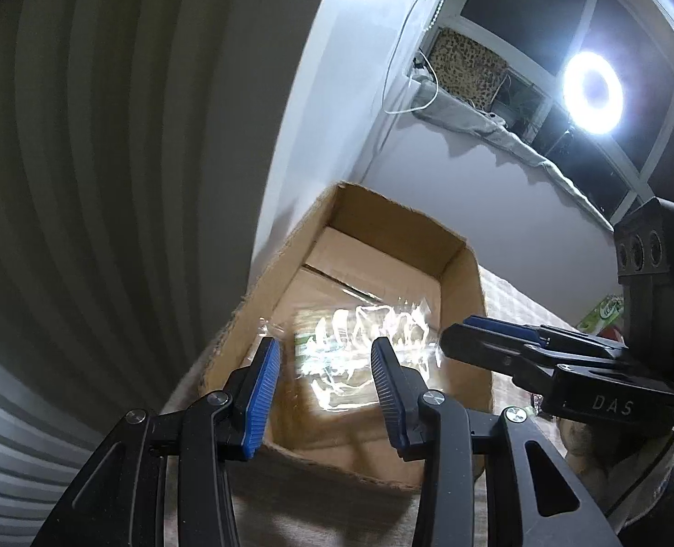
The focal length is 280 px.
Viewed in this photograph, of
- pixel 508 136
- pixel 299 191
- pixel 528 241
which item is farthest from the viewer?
pixel 528 241

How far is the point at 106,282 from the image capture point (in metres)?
0.198

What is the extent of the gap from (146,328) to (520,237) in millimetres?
943

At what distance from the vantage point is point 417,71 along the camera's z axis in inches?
29.88

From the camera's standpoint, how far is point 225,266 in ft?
0.633

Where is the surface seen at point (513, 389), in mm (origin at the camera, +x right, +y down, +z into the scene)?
(198, 128, 252)

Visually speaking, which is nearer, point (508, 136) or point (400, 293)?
point (400, 293)

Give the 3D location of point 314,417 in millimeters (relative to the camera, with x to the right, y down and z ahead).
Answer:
(-12, 79, 142)

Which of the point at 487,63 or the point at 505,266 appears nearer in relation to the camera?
the point at 505,266

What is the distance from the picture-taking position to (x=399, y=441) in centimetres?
6.6

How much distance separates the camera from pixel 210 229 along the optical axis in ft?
0.572

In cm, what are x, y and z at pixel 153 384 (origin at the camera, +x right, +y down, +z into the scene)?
(-27.7, 17.2, 34.0)

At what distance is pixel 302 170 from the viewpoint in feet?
0.792

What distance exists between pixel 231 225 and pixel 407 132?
0.668m

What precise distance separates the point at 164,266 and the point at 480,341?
250 millimetres

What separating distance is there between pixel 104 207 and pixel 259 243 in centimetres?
13.6

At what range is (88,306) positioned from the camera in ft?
0.593

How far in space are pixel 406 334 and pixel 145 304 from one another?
0.273 m

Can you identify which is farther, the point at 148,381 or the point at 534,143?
the point at 534,143

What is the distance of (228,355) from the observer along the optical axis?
0.445 ft

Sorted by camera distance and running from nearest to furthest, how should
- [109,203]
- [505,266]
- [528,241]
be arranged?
1. [109,203]
2. [528,241]
3. [505,266]

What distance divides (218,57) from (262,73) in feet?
0.093

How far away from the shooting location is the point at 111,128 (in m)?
0.128
